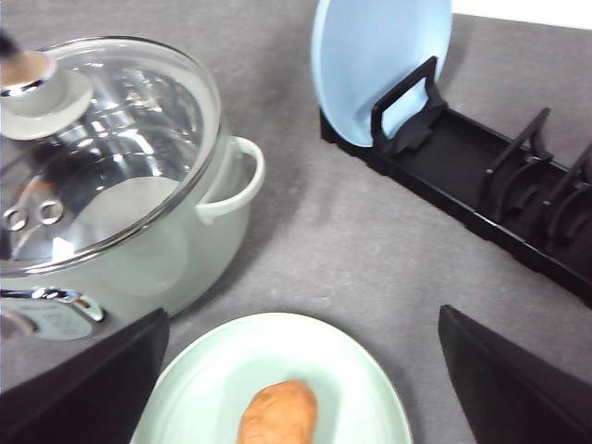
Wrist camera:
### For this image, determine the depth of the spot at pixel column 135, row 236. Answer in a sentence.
Relative to the camera, the spot at pixel column 135, row 236 sits at a depth of 27.1 cm.

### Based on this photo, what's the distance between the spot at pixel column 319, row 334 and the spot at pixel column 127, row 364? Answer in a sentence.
In the real scene, the spot at pixel column 319, row 334 and the spot at pixel column 127, row 364 are separated by 25.7 cm, point to point.

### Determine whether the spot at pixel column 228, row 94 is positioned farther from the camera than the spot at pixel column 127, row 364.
Yes

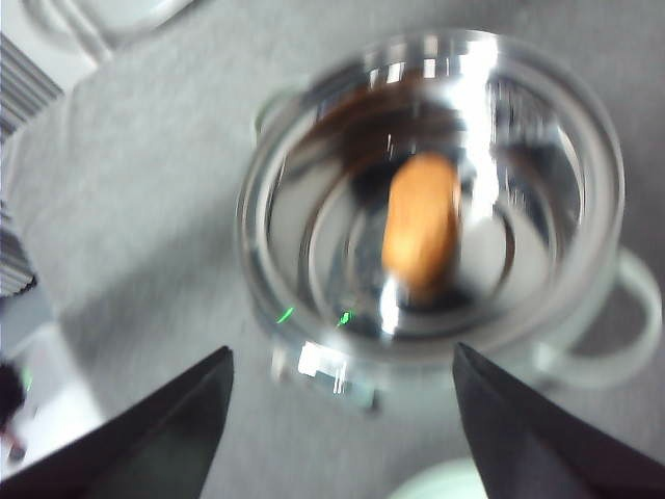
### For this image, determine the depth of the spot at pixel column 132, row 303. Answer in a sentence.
Relative to the camera, the spot at pixel column 132, row 303 sits at a depth of 48.8 cm.

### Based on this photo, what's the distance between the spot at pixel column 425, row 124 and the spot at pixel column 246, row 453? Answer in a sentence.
In the real scene, the spot at pixel column 425, row 124 and the spot at pixel column 246, row 453 are separated by 30.5 cm, point to point.

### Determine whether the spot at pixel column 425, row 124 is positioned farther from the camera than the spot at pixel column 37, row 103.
No

